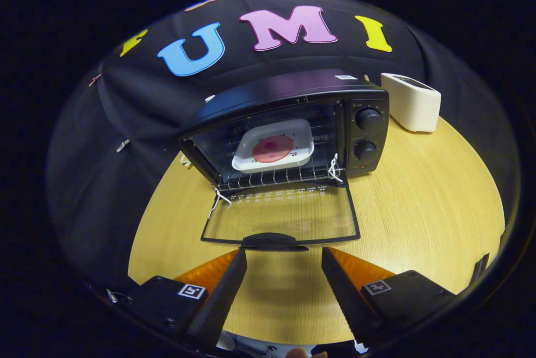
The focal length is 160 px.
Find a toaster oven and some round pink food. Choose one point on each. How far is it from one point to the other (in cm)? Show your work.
Toaster oven: at (280, 90), depth ≈ 20.4 cm
Round pink food: at (272, 148), depth ≈ 30.4 cm
Offset across the image ≈ 8.3 cm
Depth offset = 30.4 - 20.4 = 10.0 cm
Distance = √(offset across the image² + depth offset²) = √(8.3² + 10.0²) = 13.0 cm
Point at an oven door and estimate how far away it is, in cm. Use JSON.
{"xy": [282, 216], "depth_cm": 29.2}
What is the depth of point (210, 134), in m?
0.307
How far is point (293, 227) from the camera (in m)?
0.272
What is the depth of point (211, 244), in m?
0.292
